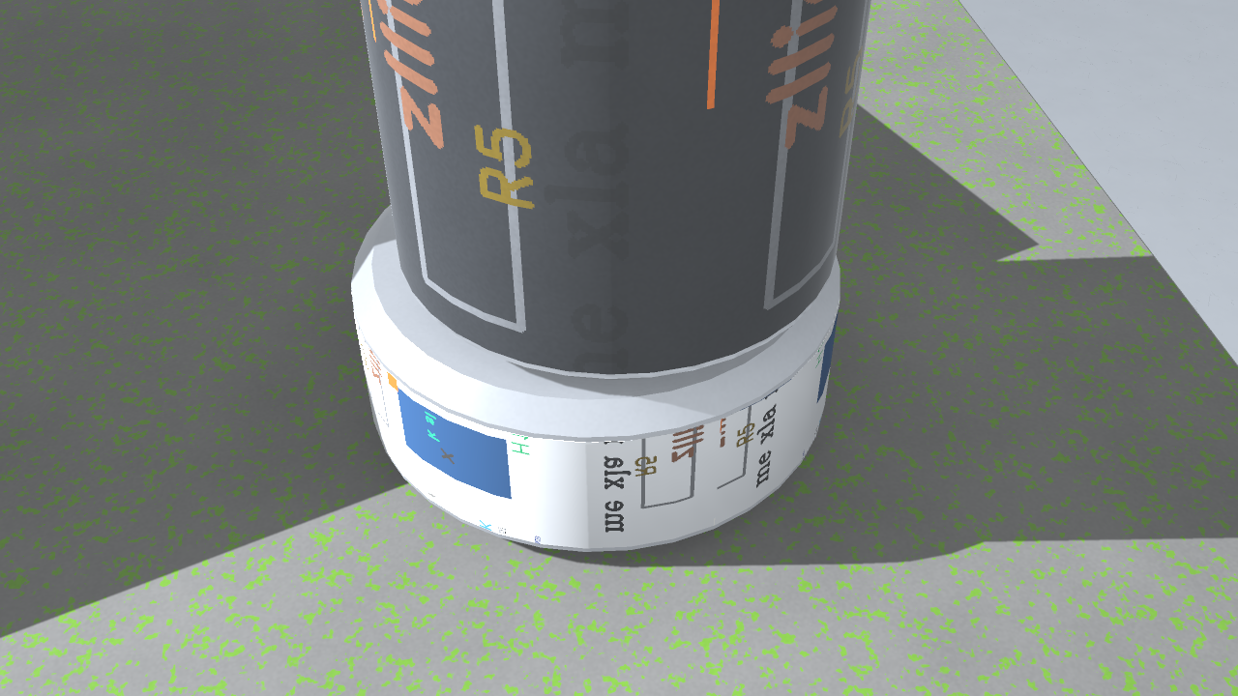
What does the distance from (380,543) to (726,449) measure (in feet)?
0.203

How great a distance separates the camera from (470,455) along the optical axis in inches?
7.98

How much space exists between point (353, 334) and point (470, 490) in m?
0.063

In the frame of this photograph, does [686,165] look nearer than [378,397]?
Yes

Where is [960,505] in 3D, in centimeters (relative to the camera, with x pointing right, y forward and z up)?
(6.0, 22.4, -2.7)

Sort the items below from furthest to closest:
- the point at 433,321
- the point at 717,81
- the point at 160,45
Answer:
the point at 160,45 > the point at 433,321 > the point at 717,81

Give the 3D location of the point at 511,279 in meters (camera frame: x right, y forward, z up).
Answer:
(-0.015, 0.182, 0.010)

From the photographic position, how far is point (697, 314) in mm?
185

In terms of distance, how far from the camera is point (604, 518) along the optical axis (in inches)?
8.09

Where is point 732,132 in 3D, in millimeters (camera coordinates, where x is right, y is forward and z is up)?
(15, 166, 28)

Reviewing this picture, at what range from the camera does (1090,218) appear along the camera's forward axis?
0.939 feet

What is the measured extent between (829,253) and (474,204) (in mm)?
59

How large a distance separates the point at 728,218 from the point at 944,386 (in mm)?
89

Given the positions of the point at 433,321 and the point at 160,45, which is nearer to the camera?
the point at 433,321

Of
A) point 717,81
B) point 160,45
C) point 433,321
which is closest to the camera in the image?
point 717,81

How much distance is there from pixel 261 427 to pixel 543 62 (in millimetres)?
111

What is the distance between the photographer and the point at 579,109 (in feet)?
0.526

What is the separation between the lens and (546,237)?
0.175m

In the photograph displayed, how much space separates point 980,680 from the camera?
0.647 feet

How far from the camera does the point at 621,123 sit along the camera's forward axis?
161 millimetres

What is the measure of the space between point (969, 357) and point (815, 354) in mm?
57

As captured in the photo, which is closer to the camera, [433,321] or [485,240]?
[485,240]

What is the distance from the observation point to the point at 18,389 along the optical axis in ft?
0.809
